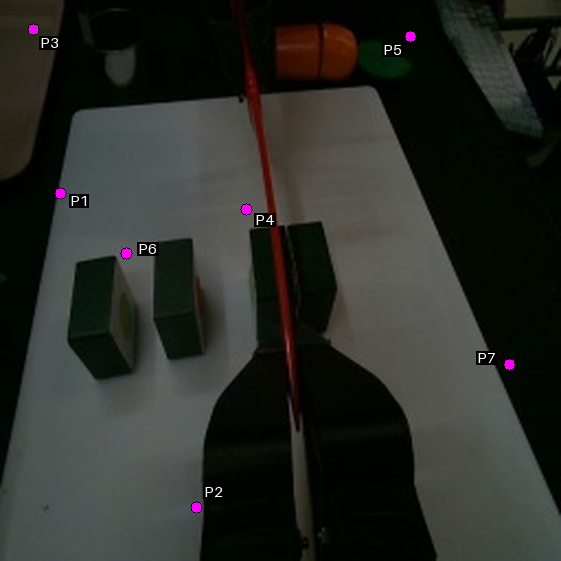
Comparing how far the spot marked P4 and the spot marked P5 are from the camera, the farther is the spot marked P5.
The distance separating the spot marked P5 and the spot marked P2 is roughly 423 millimeters.
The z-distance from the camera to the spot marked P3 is 362 millimeters.
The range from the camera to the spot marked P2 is 160 millimeters.
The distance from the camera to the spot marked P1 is 254 millimeters.
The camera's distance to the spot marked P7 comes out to 200 millimeters.
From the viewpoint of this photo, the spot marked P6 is 230 millimeters away.
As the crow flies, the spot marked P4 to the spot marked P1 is 142 millimeters.
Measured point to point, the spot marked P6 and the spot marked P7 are 250 millimeters apart.
